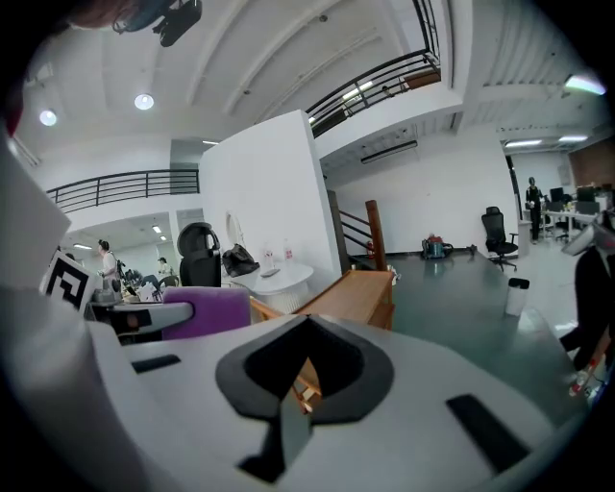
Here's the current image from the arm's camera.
1. How far into the scene is the cloth near (197, 312), counting from the camera?
[A] 8 centimetres
[B] 15 centimetres
[B]
2. Give me the range from the camera to the spot at (302, 160).
[A] 100 centimetres
[B] 67 centimetres
[C] 45 centimetres
[A]
3. What is the depth value of the spot at (214, 157)?
[A] 220 centimetres
[B] 123 centimetres
[A]
4. How far does the spot at (245, 135) lie from the point of view of this shot?
[A] 34 centimetres
[B] 143 centimetres
[C] 70 centimetres
[B]
5. Which is further into the scene, the spot at (322, 289) or the spot at (378, 257)?
[A] the spot at (378, 257)
[B] the spot at (322, 289)
[A]
